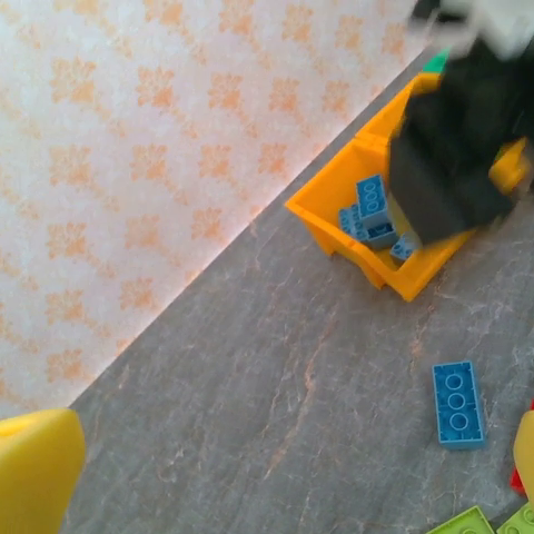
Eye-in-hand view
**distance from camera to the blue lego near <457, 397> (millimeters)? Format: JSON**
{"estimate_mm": 344}

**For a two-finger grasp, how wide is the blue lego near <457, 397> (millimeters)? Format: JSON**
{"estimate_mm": 34}

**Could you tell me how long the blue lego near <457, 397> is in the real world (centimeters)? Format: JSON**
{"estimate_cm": 6.6}

